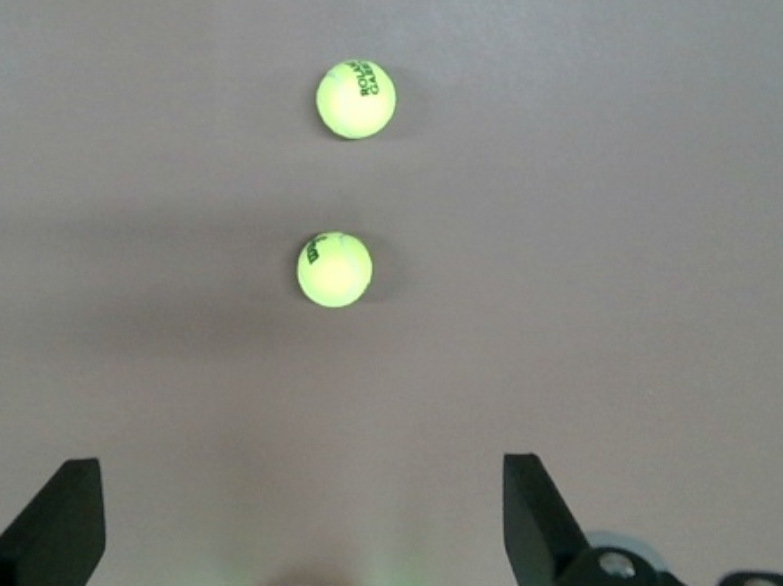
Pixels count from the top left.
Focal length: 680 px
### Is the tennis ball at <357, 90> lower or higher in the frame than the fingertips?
Higher

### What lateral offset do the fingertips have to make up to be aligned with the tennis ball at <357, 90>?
Right by 2.2 cm

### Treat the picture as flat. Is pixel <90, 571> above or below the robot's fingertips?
Below

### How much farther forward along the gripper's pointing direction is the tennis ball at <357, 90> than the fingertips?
41.8 cm

